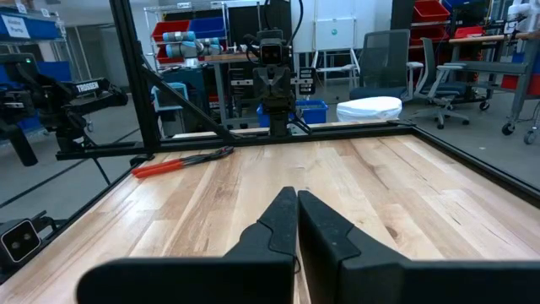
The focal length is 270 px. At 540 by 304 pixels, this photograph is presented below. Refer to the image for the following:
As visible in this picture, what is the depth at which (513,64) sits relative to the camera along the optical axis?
2834 mm

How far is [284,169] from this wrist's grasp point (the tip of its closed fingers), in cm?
48.3

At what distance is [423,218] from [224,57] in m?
2.333

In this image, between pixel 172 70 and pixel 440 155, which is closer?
pixel 440 155

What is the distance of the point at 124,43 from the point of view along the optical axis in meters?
0.665

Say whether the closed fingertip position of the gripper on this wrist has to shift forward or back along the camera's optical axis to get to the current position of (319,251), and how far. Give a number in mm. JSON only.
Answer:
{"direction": "back", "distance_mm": 36}

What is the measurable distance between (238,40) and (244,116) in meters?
1.928

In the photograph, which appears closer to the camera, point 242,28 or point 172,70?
point 172,70

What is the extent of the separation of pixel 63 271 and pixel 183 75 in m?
2.306

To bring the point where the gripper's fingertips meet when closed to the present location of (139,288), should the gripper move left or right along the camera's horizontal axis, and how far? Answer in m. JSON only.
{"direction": "left", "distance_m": 0.028}

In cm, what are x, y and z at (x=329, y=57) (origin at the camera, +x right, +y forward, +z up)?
(105.7, 495.4, 175.4)

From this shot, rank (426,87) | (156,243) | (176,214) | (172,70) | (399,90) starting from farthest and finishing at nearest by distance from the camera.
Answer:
(426,87)
(399,90)
(172,70)
(176,214)
(156,243)

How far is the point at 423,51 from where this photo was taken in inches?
134.52

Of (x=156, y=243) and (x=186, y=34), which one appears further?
(x=186, y=34)

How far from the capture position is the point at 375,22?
15.357ft

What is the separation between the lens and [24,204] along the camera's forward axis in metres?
2.174

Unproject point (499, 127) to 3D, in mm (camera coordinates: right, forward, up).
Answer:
(2589, 3073, 291)

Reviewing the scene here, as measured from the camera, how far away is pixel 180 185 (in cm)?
55.9

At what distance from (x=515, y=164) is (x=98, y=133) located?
4867 millimetres

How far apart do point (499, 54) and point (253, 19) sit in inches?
130.35

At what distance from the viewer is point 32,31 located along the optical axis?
11.168 ft

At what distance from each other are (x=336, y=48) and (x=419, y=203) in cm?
490.0

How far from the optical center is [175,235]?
40.0 centimetres

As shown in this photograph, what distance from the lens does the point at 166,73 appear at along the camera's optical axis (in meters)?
2.404

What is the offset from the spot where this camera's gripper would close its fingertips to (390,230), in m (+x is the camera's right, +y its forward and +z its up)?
(0.152, 0.263, -0.086)

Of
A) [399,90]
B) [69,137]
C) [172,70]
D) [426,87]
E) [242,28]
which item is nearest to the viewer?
[69,137]

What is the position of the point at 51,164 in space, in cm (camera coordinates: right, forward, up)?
(-246.1, 301.9, -12.0)
